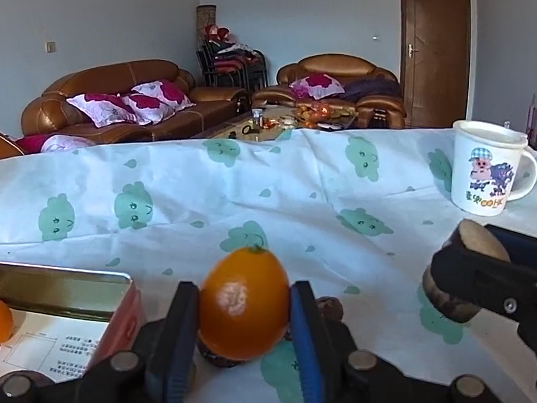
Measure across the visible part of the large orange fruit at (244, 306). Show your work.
True span ≈ 3.9 cm
Endpoints: (244, 247), (244, 360)
Apparent span = 360 - 247 = 113 px
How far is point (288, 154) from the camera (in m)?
0.43
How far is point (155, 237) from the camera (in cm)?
34.9
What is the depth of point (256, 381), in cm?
19.4
